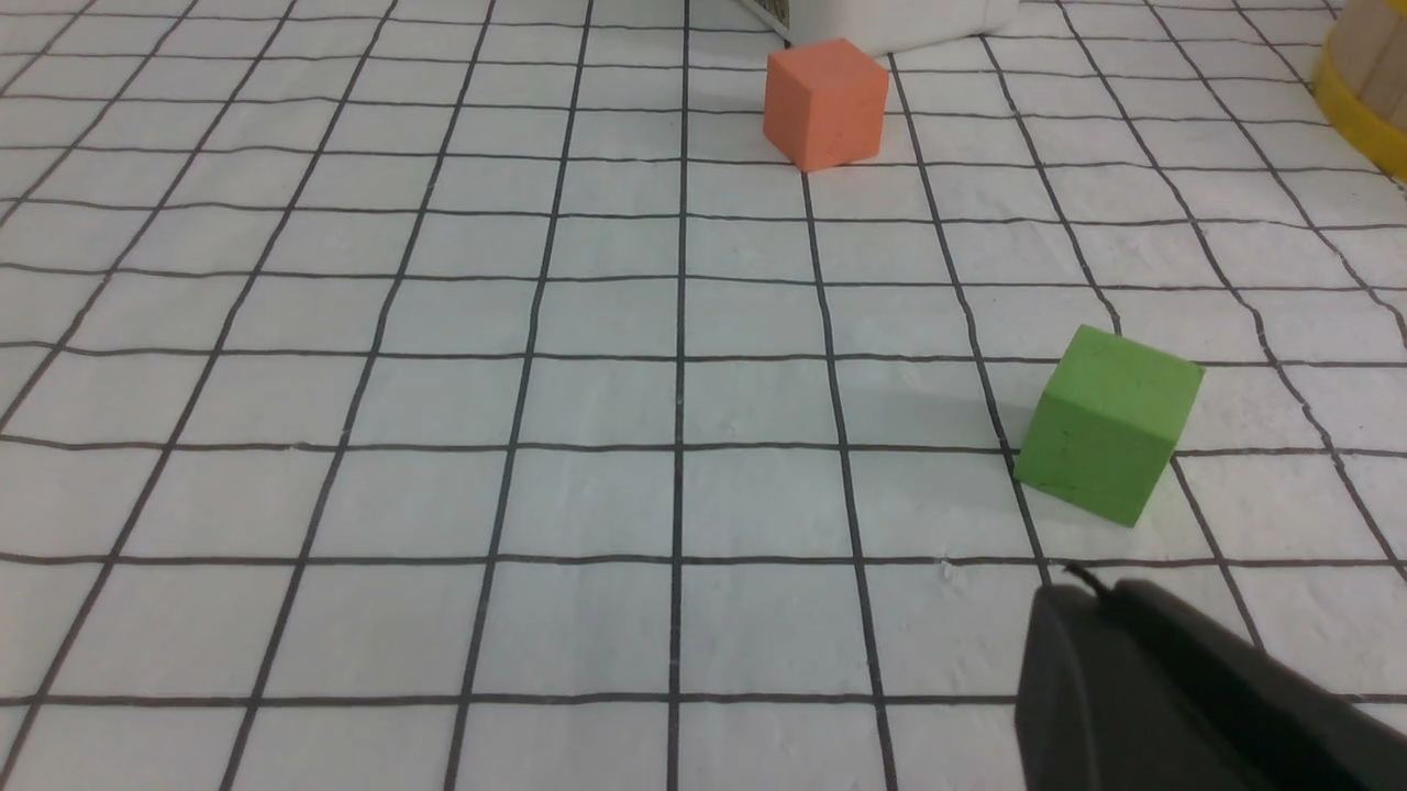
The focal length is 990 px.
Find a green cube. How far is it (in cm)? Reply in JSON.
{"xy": [1109, 423], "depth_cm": 26.0}
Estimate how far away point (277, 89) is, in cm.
44.2
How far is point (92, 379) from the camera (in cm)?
30.9
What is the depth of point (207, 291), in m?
0.341
